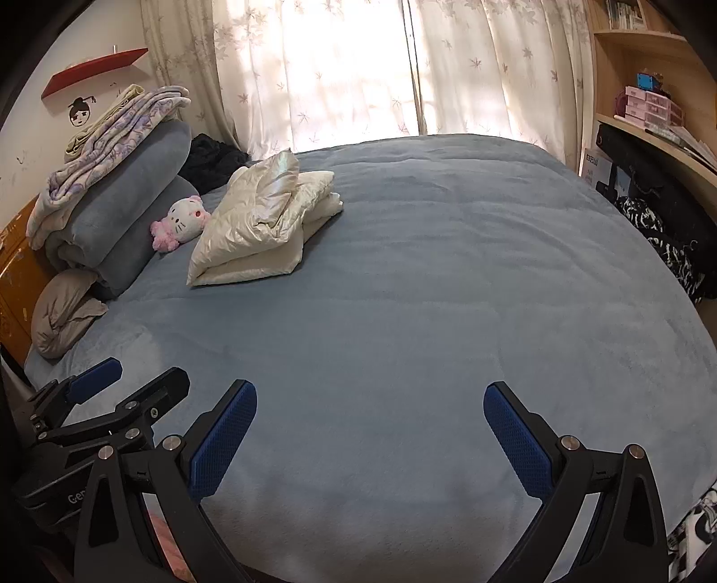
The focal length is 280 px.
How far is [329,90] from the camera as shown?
1168 millimetres

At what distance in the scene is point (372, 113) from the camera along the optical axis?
124.7 centimetres

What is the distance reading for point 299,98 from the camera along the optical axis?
119.5 cm

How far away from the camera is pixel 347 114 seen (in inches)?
49.52

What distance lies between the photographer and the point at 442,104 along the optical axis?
1149 mm

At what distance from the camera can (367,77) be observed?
1.112m

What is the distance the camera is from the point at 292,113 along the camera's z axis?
4.109ft

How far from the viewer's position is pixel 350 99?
1.200 meters

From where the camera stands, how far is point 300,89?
3.799 feet
